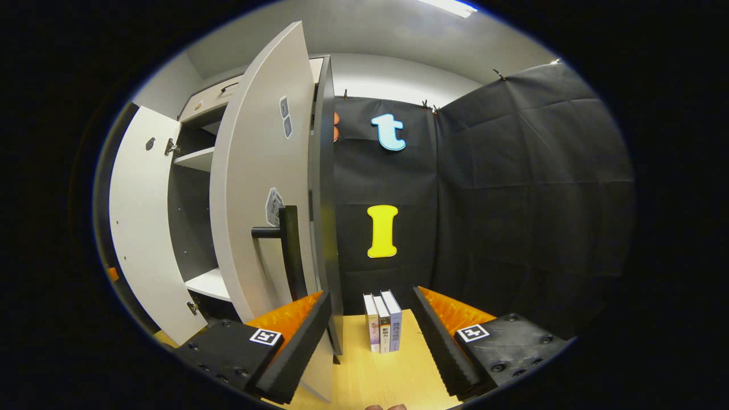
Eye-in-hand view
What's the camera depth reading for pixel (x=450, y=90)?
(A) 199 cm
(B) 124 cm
B
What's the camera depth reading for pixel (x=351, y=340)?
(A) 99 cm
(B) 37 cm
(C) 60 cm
C
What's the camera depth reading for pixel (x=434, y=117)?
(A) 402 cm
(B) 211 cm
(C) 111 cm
C
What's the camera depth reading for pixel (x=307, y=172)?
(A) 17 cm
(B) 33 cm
B
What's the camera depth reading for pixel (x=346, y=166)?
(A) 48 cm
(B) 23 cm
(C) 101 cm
C
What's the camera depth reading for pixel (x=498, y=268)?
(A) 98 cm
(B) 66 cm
B
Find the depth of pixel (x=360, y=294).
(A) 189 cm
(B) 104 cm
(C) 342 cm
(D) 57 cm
B
